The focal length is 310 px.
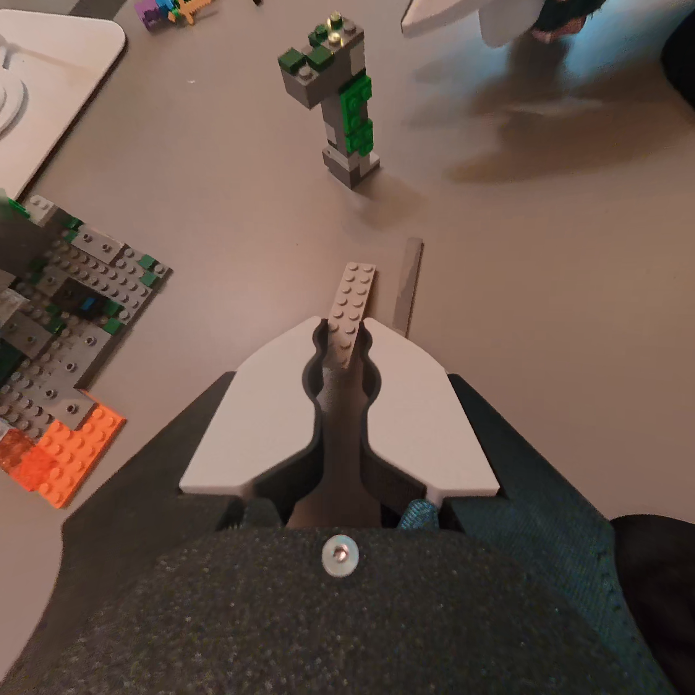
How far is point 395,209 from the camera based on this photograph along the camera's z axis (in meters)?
0.178

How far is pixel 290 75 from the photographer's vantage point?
0.393 feet

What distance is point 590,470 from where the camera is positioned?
13.4 centimetres

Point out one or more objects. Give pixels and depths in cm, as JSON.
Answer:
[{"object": "light grey studded plate", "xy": [352, 312], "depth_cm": 15.0}, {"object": "long dark grey smooth tile", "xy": [407, 286], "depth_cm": 16.4}]

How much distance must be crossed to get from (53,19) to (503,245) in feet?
1.336

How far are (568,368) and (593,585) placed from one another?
0.119m

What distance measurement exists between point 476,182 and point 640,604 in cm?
19.8

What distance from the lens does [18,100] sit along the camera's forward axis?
8.78 inches

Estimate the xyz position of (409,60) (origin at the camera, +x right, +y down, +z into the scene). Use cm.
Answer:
(4.3, -19.7, 20.7)

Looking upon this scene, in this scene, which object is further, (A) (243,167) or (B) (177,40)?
(B) (177,40)

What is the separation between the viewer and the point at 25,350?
0.169m

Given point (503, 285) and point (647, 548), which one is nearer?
point (647, 548)

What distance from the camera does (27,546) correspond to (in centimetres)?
14.8

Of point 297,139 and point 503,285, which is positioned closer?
point 503,285

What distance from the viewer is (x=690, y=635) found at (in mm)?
102

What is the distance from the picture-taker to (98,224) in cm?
19.6

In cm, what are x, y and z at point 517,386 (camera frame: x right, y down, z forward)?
(8.1, 1.8, 14.6)

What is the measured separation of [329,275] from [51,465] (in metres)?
0.169
